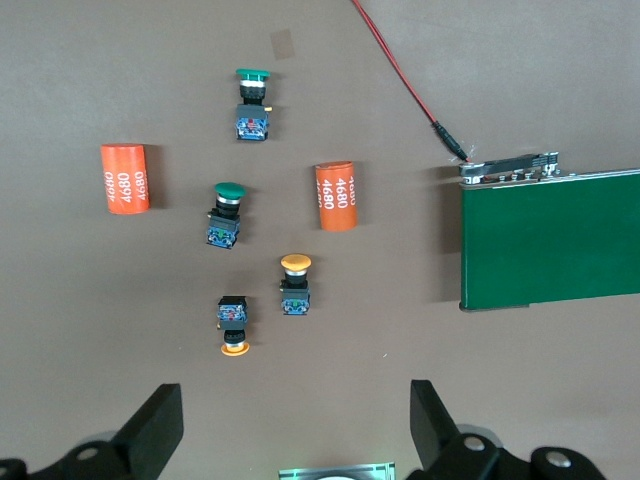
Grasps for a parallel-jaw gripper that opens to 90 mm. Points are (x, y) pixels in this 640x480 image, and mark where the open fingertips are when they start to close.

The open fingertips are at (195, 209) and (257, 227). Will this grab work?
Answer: Yes

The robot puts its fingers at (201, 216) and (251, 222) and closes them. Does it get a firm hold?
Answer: Yes

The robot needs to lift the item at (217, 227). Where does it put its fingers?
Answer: [[204, 208], [249, 218]]

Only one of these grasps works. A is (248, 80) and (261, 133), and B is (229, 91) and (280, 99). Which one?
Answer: B

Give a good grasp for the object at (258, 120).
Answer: [[232, 104], [281, 108]]

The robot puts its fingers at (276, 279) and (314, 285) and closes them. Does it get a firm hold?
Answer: Yes

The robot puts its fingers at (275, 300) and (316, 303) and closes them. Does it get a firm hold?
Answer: Yes

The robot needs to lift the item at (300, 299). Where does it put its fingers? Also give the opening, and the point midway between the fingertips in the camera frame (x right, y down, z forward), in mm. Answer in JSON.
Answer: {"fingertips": [[274, 281], [316, 283]], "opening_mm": 57, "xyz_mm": [-38, 52, 529]}

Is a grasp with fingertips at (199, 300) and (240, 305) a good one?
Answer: No

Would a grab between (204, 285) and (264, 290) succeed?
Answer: No

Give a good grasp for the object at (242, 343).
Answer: [[213, 321], [255, 323]]

